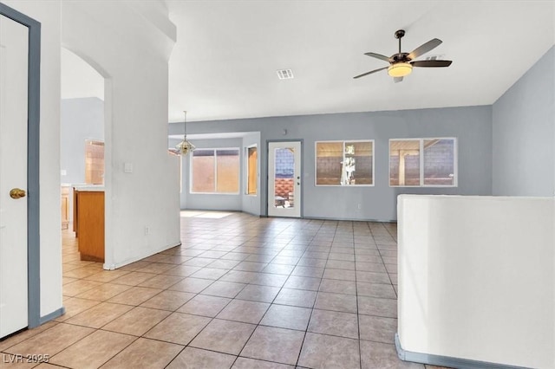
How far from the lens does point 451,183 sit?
277 inches

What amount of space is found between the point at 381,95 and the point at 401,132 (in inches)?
57.5

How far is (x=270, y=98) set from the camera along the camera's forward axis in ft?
21.2

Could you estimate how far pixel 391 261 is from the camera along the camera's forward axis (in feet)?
11.8

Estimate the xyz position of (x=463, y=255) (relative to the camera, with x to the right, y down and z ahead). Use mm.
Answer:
(953, 367, 1476)

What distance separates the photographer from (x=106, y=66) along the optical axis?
10.0ft

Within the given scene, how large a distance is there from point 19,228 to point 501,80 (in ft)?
23.0

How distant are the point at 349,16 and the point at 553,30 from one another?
8.66 ft

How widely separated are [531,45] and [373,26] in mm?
2364

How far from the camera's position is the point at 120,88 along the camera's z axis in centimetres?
324

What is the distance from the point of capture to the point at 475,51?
4.19 metres

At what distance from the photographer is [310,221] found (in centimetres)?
728

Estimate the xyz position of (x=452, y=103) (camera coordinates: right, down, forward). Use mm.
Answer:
(4037, -1873, 6652)

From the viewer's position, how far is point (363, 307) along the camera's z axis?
89.1 inches

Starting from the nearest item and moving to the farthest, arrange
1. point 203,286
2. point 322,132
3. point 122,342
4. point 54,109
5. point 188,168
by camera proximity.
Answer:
point 122,342 < point 54,109 < point 203,286 < point 322,132 < point 188,168

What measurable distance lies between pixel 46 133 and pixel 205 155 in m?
7.97

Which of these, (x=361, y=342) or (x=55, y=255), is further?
(x=55, y=255)

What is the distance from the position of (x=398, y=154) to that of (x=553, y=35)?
3811mm

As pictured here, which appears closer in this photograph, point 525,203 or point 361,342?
point 525,203

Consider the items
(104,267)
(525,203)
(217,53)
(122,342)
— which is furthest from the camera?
(217,53)

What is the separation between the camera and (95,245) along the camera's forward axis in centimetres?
351

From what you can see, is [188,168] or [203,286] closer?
[203,286]

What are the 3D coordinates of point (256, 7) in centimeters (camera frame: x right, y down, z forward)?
(-24, -199, 323)
